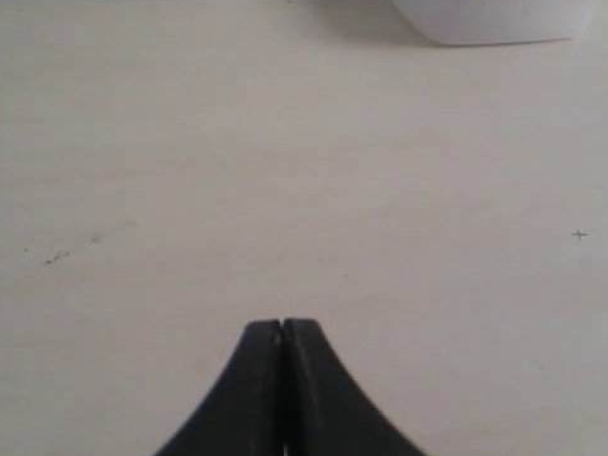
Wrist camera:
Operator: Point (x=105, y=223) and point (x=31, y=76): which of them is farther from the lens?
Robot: Point (x=31, y=76)
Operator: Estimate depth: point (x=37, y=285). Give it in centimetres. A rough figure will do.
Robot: Roughly 33 cm
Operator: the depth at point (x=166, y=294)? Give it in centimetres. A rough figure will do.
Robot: Roughly 33 cm
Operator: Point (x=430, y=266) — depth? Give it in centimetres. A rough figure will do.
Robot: Roughly 37 cm
